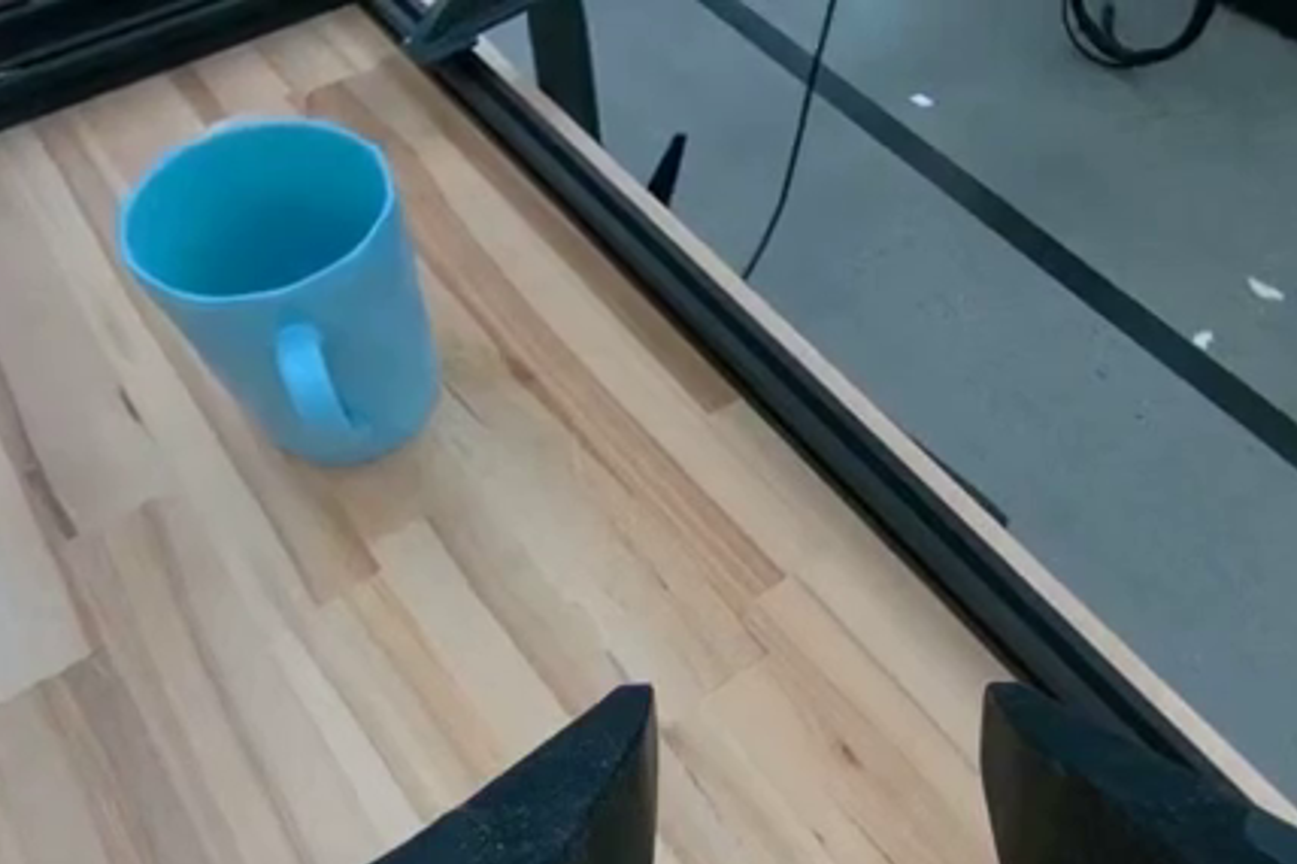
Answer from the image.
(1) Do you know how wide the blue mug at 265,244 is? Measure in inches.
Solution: 3.3 inches
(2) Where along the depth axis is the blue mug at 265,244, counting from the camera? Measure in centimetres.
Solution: 36.9 centimetres
